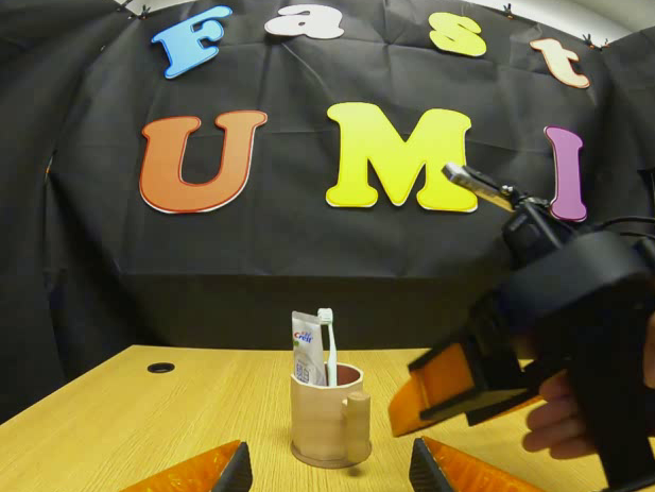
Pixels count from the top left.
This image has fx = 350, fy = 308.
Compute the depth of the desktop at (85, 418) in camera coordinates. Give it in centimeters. About 31.6 centimeters.
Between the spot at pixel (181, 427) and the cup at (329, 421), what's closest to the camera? The cup at (329, 421), I think.
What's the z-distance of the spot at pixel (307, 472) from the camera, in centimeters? Somewhere near 26.3 centimeters.
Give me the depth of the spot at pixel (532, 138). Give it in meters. I'd estimate 0.756 meters.
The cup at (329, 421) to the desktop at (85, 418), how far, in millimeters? Straight line: 343 millimeters.
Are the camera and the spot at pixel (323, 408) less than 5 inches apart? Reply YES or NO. NO.
